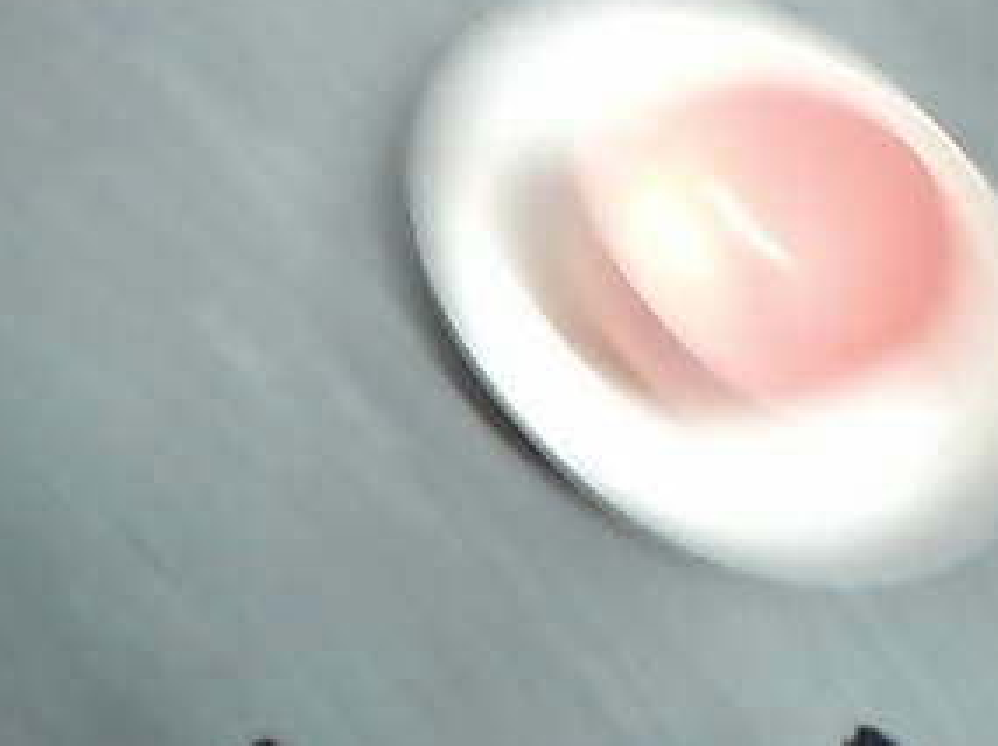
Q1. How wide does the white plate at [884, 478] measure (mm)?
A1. Close to 232 mm.

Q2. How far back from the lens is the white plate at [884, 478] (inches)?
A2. 18.9 in from the camera.

